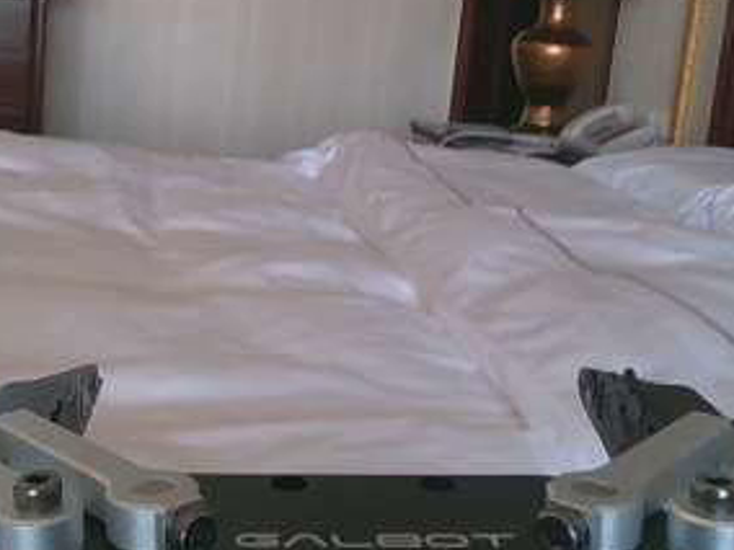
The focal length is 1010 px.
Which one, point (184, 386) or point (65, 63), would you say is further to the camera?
point (65, 63)

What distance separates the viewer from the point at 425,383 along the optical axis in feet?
2.765

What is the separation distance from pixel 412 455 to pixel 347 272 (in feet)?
1.411

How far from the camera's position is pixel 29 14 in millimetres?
3085

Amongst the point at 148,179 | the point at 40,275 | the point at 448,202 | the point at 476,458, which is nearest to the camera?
the point at 476,458

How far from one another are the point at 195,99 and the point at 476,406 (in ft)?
10.405

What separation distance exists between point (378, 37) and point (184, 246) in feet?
9.421

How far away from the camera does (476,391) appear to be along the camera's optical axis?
2.782ft

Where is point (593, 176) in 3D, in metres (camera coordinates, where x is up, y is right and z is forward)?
(0.189, 0.426, 1.951)

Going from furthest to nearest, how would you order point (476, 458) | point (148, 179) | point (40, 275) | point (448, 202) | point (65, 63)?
point (65, 63) → point (148, 179) → point (448, 202) → point (40, 275) → point (476, 458)

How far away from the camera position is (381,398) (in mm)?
799

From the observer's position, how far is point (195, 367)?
81.2 cm

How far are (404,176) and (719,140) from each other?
107.6 centimetres

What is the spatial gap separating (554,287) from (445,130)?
1.703m

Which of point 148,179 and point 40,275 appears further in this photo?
point 148,179

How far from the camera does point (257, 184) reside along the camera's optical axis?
1681 mm

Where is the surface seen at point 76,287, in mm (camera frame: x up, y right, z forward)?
(-13, -286, 985)

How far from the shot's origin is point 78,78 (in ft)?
11.992

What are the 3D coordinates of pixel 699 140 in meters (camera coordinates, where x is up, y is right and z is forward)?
(0.328, 0.796, 2.480)

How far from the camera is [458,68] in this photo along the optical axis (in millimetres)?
3979

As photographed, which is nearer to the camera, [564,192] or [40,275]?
[40,275]

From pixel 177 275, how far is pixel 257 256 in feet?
0.339

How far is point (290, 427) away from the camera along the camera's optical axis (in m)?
0.728
